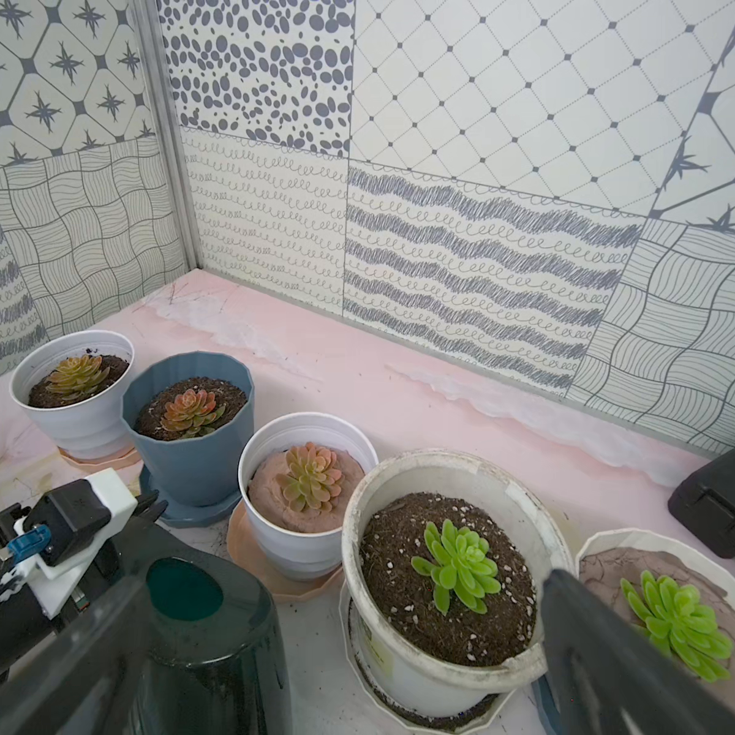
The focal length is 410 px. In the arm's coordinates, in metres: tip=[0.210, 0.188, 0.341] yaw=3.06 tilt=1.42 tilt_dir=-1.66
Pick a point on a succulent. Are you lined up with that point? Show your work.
Succulent: pixel (465, 572)
Spot straight below the gripper: below the picture
Offset right in the picture ≈ 0.097 m
Offset up in the picture ≈ 0.114 m
Picture right, in the arm's axes = (cos(yaw), sin(yaw)) = (cos(3.06), sin(3.06)) = (-0.997, 0.082)
Picture up, in the arm's axes = (-sin(yaw), cos(yaw)) = (-0.082, -0.997)
Move = offset right × picture right + offset up × picture up = 0.097 × (-0.997, 0.082) + 0.114 × (-0.082, -0.997) = (-0.106, -0.106) m
Target = tip + move = (0.210, 0.188) + (-0.106, -0.106) = (0.104, 0.082) m
Length of the move = √((-0.106)² + (-0.106)²) = 0.150 m
Lined up (within 0.02 m)? 0.150 ≥ 0.02, so no
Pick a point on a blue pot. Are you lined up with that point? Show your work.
Blue pot: pixel (192, 468)
Spot straight below the gripper: below the picture
Offset right in the picture ≈ -0.144 m
Offset up in the picture ≈ 0.230 m
Picture right, in the arm's axes = (cos(yaw), sin(yaw)) = (cos(3.06), sin(3.06)) = (-0.997, 0.082)
Picture up, in the arm's axes = (-sin(yaw), cos(yaw)) = (-0.082, -0.997)
Move = offset right × picture right + offset up × picture up = -0.144 × (-0.997, 0.082) + 0.230 × (-0.082, -0.997) = (0.125, -0.241) m
Target = tip + move = (0.210, 0.188) + (0.125, -0.241) = (0.335, -0.053) m
Length of the move = √(0.125² + (-0.241)²) = 0.271 m
Lined up (within 0.02 m)? 0.271 ≥ 0.02, so no
